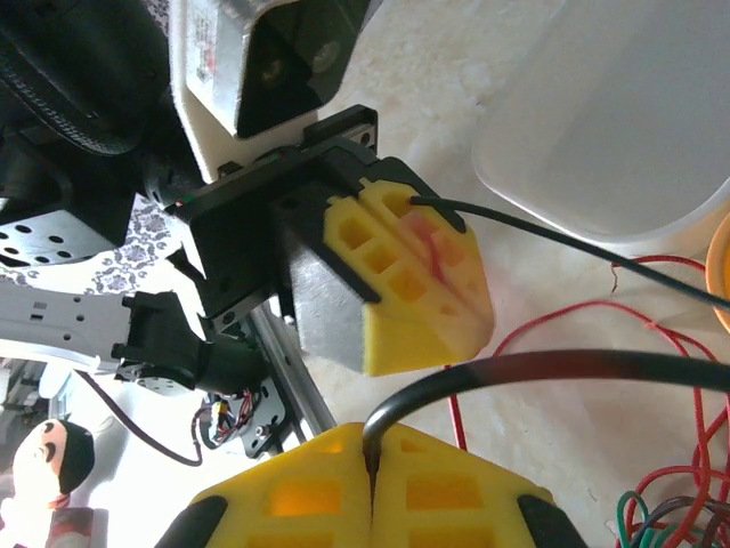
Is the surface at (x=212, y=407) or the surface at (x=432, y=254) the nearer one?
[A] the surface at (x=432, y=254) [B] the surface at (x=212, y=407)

A

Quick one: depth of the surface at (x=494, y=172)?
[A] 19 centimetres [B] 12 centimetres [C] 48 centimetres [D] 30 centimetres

D

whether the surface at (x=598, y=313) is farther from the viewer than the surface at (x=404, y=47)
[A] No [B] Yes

A

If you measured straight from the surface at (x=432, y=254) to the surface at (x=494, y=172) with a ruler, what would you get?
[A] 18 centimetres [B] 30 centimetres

A

